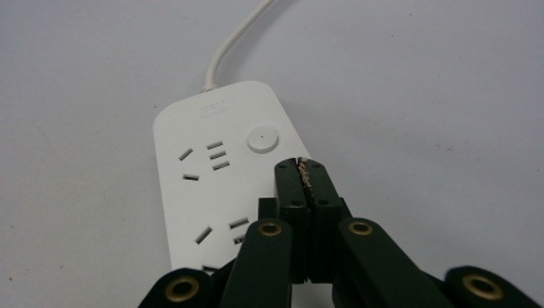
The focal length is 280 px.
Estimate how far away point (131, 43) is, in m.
0.248
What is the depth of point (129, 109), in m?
0.198
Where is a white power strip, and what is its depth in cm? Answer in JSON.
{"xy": [221, 186], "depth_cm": 12.1}
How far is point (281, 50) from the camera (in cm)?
22.0
